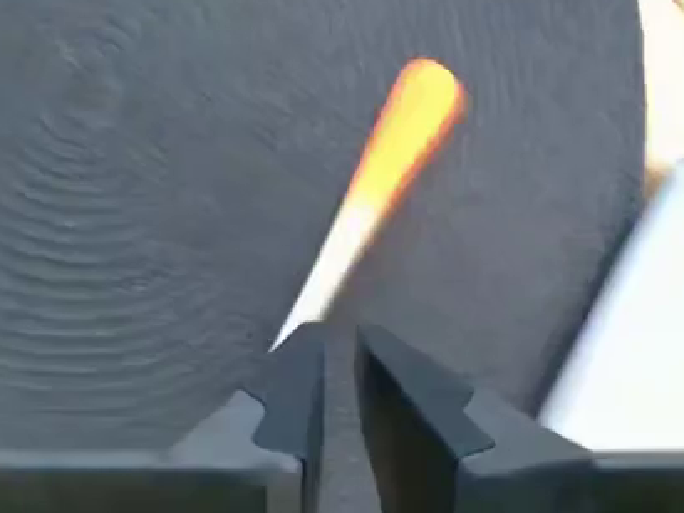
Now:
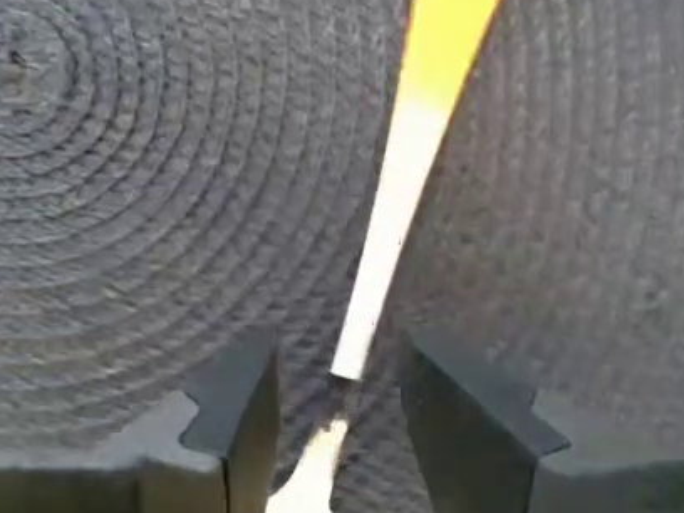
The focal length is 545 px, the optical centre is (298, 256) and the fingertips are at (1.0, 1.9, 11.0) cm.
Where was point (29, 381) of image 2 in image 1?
[33, 331]
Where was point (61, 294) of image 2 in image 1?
[76, 269]
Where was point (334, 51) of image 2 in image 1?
[316, 147]
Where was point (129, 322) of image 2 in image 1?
[125, 301]
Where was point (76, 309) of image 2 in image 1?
[85, 283]
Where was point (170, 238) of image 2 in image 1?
[168, 248]
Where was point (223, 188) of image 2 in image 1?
[215, 220]
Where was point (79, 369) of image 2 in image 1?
[76, 328]
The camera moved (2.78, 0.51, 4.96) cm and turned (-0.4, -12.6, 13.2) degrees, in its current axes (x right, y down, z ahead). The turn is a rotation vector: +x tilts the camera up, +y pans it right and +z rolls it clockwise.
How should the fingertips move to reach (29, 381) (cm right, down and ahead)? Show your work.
In image 1: (33, 331)
Lens distortion: small
Without the rotation = (33, 331) rotated by (0.4, 12.6, -13.2) degrees = (189, 363)
Shift in x = 189 − 29 = 160 px
Pixels from centre = 189 − 298 = -109 px
Depth = (focal length × move right − pixels from centre × move ahead) ÷ shift = (545 × 2.78 − (-109) × 4.96) ÷ 160 = (1515.1 − (-540.64)) ÷ 160 = 2055.74 ÷ 160 = 12.8 cm
Right of the camera = (x − centre x) × depth ÷ focal length = (29 − 298) × 12.8 ÷ 545 = -6.3 cm
Down from the camera = (y − centre y) × depth ÷ focal length = (381 − 256) × 12.8 ÷ 545 = 2.9 cm
From the fingertips = (right, down, depth) − fingertips = (-6.3, 2.9, 12.8) − (1.0, 1.9, 11.0) = (-7.3, 1.0, 1.8) cm
Between the fingers? no
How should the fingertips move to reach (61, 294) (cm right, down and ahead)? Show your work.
In image 1: (76, 269)
Lens distortion: small
Without the rotation = (76, 269) rotated by (0.4, 12.6, -13.2) degrees = (213, 299)
Shift in x = 213 − 61 = 152 px
Pixels from centre = 213 − 298 = -85 px
Depth = (focal length × move right − pixels from centre × move ahead) ÷ shift = (545 × 2.78 − (-85) × 4.96) ÷ 152 = (1515.1 − (-421.6)) ÷ 152 = 1936.7 ÷ 152 = 12.7 cm
Right of the camera = (x − centre x) × depth ÷ focal length = (61 − 298) × 12.7 ÷ 545 = -5.5 cm
Down from the camera = (y − centre y) × depth ÷ focal length = (294 − 256) × 12.7 ÷ 545 = 0.9 cm
From the fingertips = (right, down, depth) − fingertips = (-5.5, 0.9, 12.7) − (1.0, 1.9, 11.0) = (-6.5, -1.0, 1.7) cm
Between the fingers? no
